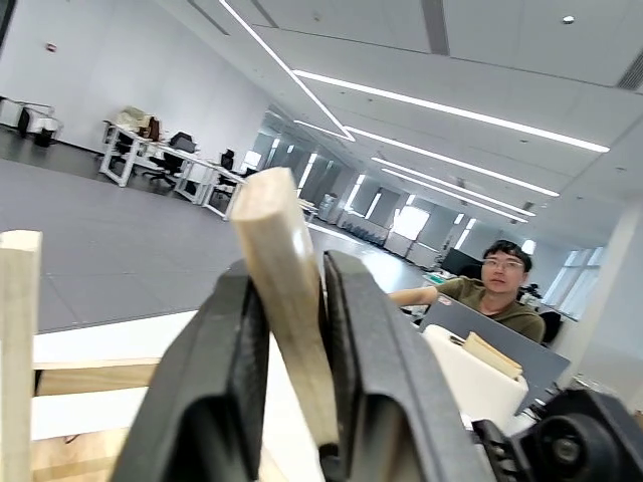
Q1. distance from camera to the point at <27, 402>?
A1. 15.8 centimetres

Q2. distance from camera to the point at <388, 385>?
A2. 5.8 centimetres

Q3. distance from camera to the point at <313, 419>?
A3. 9.7 centimetres

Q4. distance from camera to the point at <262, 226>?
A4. 6.5 centimetres

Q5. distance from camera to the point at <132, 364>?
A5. 25.5 centimetres

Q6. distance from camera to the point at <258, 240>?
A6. 6.6 centimetres

